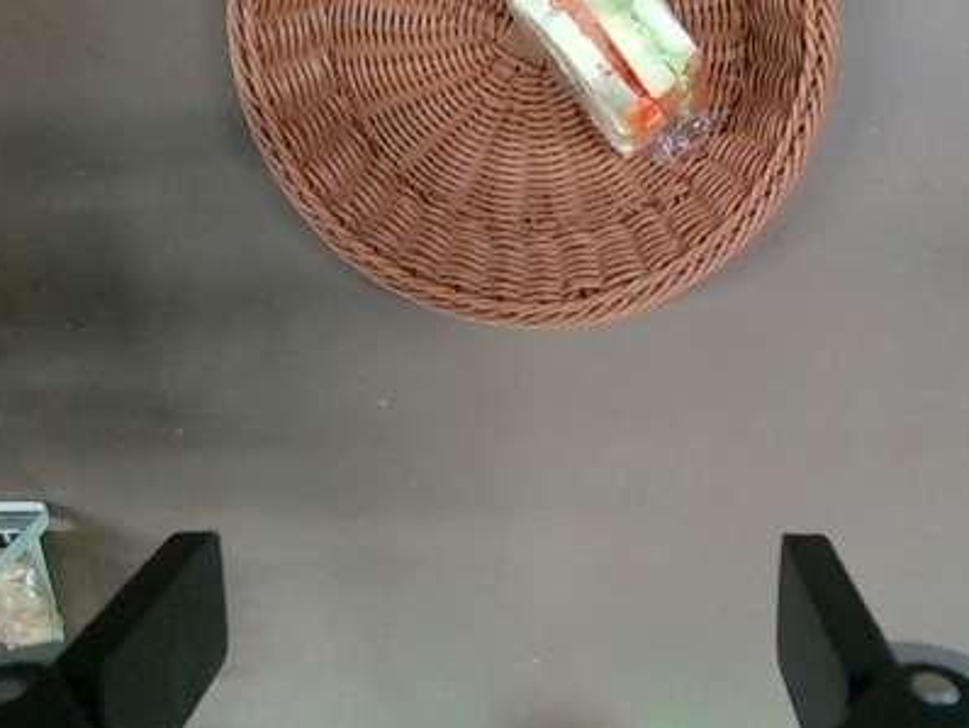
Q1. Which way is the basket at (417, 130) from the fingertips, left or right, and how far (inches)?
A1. 3 inches to the left, approximately.

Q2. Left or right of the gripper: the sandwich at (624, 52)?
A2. Right, as far as I can tell.

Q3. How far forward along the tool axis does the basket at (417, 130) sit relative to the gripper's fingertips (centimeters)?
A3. Approximately 36 centimeters.

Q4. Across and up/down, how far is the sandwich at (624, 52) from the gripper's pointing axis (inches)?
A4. The gripper should go 1 inch to the right and 4 inches up.

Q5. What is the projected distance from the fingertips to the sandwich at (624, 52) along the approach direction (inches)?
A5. 9 inches ahead.

